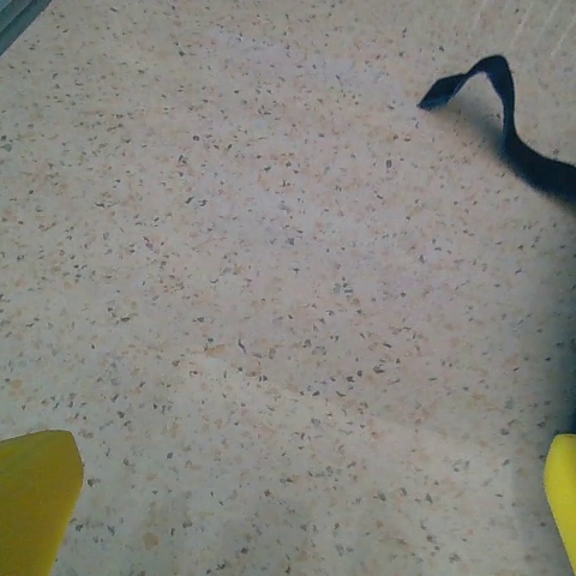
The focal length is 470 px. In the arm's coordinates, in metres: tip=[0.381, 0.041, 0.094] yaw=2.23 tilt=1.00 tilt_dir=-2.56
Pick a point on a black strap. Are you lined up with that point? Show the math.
Black strap: pixel (522, 156)
Where the gripper would land if lowered straight down: (287, 499)
Offset right in the image ~ 0.119 m
Offset up in the image ~ 0.166 m
Image right, in the arm's axes = (cos(yaw), sin(yaw)) = (cos(2.23), sin(2.23)) = (-0.612, 0.790)
Image up, in the arm's axes = (-sin(yaw), cos(yaw)) = (-0.790, -0.612)
Move = offset right * image right + offset up * image up = 0.119 * (-0.612, 0.790) + 0.166 * (-0.790, -0.612) = (-0.204, -0.008) m
Target = tip + move = (0.381, 0.041) + (-0.204, -0.008) = (0.177, 0.033) m
Length of the move = sqrt((-0.204)**2 + (-0.008)**2) = 0.204 m
Lined up (within 0.02 m)? 0.204 >= 0.02, so no
